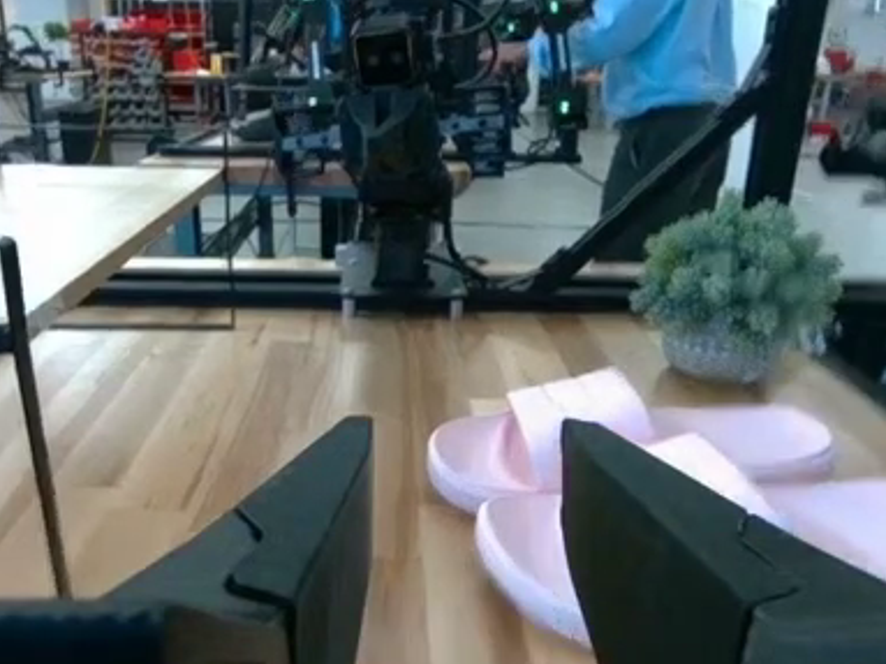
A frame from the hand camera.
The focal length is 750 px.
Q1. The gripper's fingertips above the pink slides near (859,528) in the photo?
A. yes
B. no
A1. A. yes

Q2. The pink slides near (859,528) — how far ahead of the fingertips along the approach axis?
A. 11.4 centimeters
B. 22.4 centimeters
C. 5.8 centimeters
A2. B. 22.4 centimeters

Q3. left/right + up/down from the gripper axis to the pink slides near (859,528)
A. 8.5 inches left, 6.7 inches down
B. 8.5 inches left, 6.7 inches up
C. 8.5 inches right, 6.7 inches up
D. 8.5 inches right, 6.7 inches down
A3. D. 8.5 inches right, 6.7 inches down

